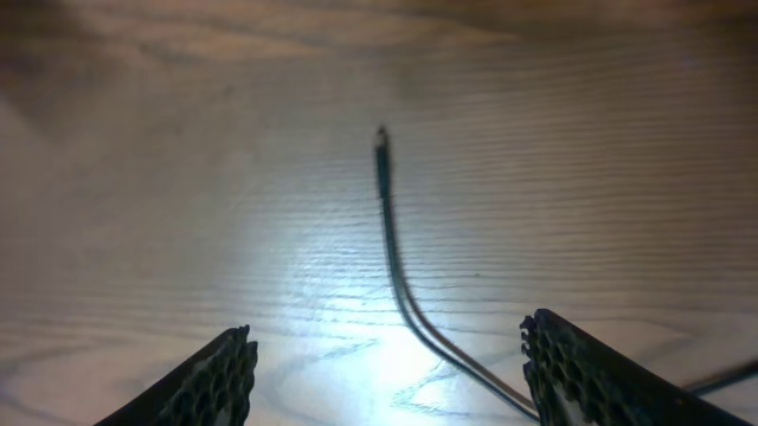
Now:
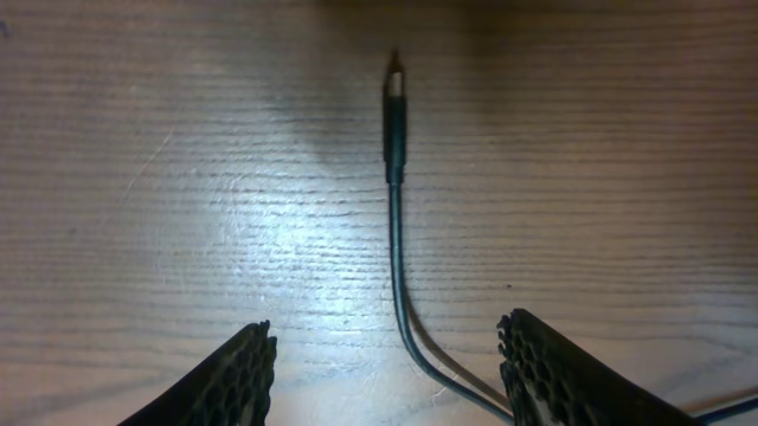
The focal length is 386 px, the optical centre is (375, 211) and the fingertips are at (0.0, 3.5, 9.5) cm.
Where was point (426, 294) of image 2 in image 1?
[418, 281]
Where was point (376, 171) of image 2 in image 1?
[376, 194]
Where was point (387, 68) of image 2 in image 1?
[377, 131]
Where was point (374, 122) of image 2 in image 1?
[373, 164]
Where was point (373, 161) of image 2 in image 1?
[374, 188]
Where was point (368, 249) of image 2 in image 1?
[375, 248]
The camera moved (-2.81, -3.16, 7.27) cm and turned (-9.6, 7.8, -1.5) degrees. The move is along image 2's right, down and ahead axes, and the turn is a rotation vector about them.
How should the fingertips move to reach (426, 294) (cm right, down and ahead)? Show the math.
In image 1: (418, 281)
Lens distortion: small
Corrected for the turn = (418, 281) rotated by (9.6, -7.8, 1.5) degrees = (364, 216)
Parallax in y = 216 - 294 = -78 px
Pixels from centre = 216 - 211 = 5 px
Depth = (focal length * move down - pixels from centre * move ahead) / parallax = (386 * (-3.16) - 5 * 7.27) / (-78) = (-1219.76 - 36.35) / (-78) = -1256.11 / (-78) = 16.1 cm
Right of the camera = (x - centre x) * depth / focal length = (426 - 375) * 16.1 / 386 = 2.1 cm
Down from the camera = (y - centre y) * depth / focal length = (294 - 211) * 16.1 / 386 = 3.5 cm
Offset = (right, down, depth) - fingertips = (2.1, 3.5, 16.1) - (0.0, 3.5, 9.5) = (2.1, 0.0, 6.6) cm
If I closed now, would that point be between the fingertips? no
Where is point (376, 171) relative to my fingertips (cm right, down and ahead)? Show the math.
In image 1: (376, 194)
Lens distortion: small
Corrected for the turn = (376, 194) rotated by (9.6, -7.8, 1.5) degrees = (324, 127)
Parallax in x = 324 - 376 = -52 px
Pixels from centre = 324 - 375 = -51 px
Depth = (focal length * move right - pixels from centre * move ahead) / parallax = (386 * (-2.81) - (-51) * 7.27) / (-52) = (-1084.66 - (-370.77)) / (-52) = -713.89 / (-52) = 13.7 cm
Right of the camera = (x - centre x) * depth / focal length = (376 - 375) * 13.7 / 386 = 0.0 cm
Down from the camera = (y - centre y) * depth / focal length = (171 - 211) * 13.7 / 386 = -1.4 cm
Offset = (right, down, depth) - fingertips = (0.0, -1.4, 13.7) - (0.0, 3.5, 9.5) = (0.0, -4.9, 4.2) cm
If I closed now, would that point be between the fingertips? no
